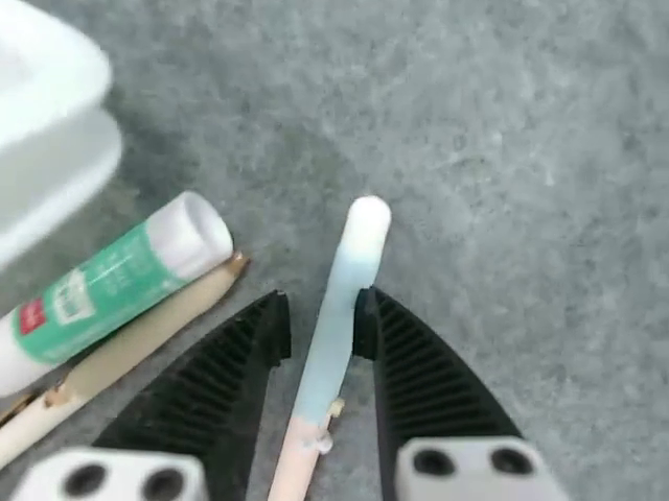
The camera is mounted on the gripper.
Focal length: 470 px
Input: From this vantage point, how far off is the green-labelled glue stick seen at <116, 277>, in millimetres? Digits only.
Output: 118
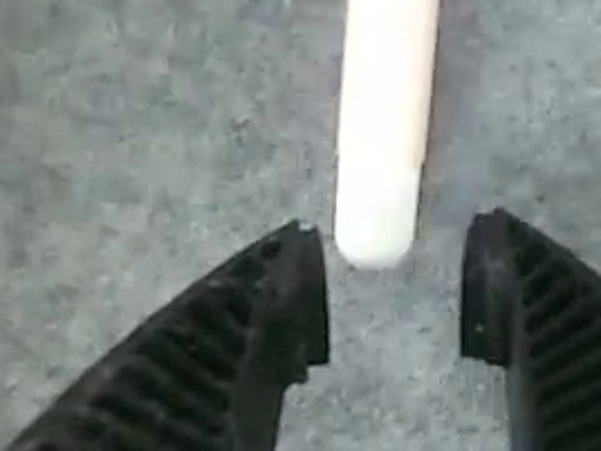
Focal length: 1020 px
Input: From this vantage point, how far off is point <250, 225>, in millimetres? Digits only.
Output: 153
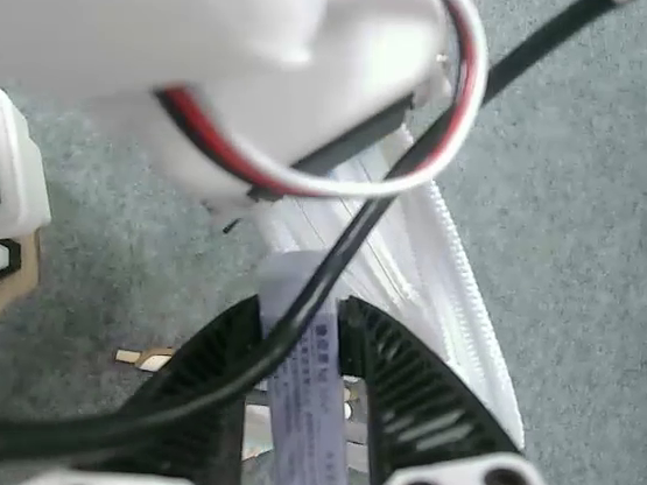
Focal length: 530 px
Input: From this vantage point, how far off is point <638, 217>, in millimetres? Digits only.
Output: 410
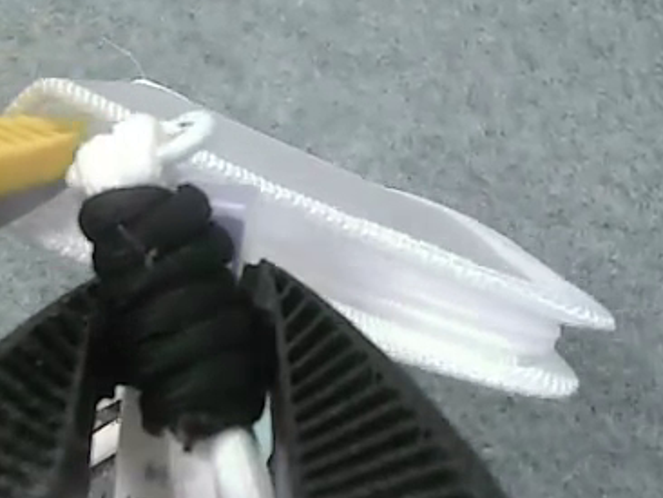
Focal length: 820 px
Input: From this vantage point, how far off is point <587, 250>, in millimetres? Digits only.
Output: 367
